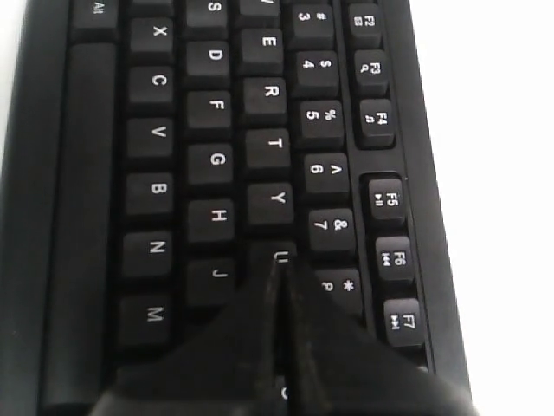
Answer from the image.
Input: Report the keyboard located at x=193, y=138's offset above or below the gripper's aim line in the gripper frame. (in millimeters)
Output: up by 40 mm
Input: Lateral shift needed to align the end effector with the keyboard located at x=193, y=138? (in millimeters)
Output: left by 29 mm
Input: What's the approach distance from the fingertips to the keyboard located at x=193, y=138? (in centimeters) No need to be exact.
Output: around 4 cm
